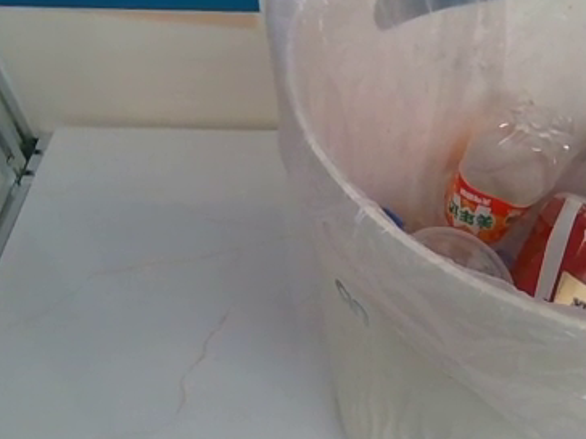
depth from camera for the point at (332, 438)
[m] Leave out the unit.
0.444

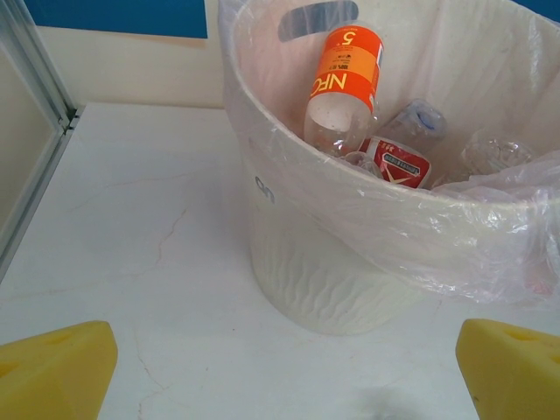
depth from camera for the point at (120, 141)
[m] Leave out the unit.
0.560

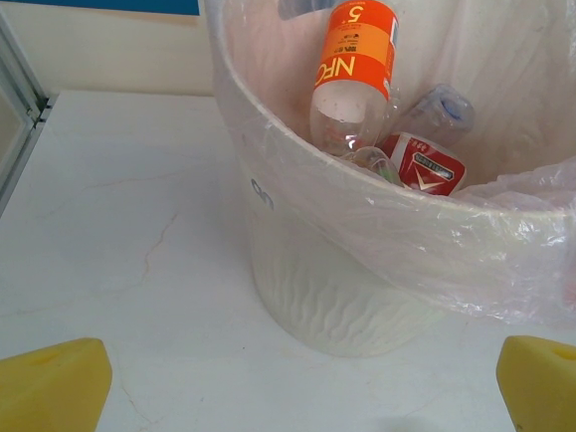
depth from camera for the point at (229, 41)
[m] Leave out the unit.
0.209

